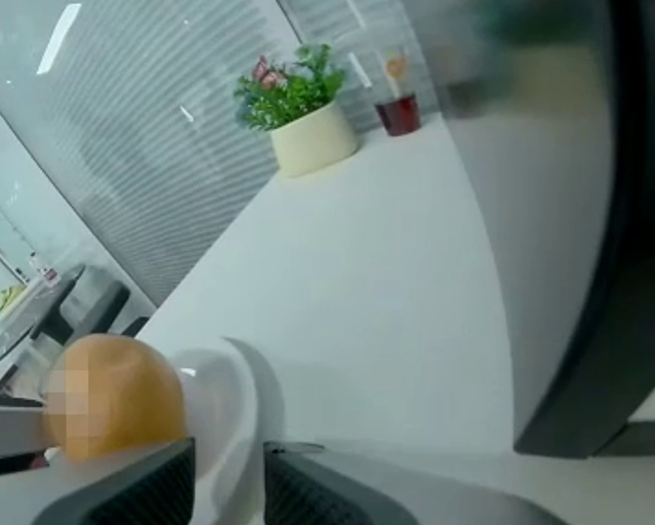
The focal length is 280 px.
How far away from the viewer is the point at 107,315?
1.074 feet

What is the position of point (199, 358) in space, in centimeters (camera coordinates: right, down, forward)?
(-8.4, 6.5, 16.7)

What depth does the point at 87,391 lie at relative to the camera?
7.9cm

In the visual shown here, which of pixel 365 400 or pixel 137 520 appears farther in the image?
pixel 365 400

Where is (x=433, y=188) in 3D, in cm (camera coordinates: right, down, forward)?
(9.2, -6.3, 24.9)

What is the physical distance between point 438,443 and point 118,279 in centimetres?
149.6

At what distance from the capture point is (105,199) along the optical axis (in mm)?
784

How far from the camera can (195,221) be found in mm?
768

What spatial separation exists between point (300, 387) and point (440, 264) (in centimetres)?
10.8

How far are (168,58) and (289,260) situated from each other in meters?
0.574

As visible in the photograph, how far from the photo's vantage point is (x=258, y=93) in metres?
0.376

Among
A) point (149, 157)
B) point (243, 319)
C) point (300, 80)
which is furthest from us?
point (149, 157)

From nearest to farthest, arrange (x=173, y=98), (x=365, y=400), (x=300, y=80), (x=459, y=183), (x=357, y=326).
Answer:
(x=365, y=400) < (x=357, y=326) < (x=459, y=183) < (x=300, y=80) < (x=173, y=98)

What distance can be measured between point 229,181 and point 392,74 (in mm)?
443

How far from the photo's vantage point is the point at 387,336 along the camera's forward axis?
0.143m

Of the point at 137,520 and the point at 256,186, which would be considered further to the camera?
the point at 256,186

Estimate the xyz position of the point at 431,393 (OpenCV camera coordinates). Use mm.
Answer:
(46, 52, 112)

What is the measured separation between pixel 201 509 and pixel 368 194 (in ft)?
0.922

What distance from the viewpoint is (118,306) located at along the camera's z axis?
0.346 m

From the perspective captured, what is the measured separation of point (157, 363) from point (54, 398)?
53mm

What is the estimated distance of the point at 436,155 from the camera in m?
0.305

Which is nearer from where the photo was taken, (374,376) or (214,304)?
(374,376)

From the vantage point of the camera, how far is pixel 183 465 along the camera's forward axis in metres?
0.074
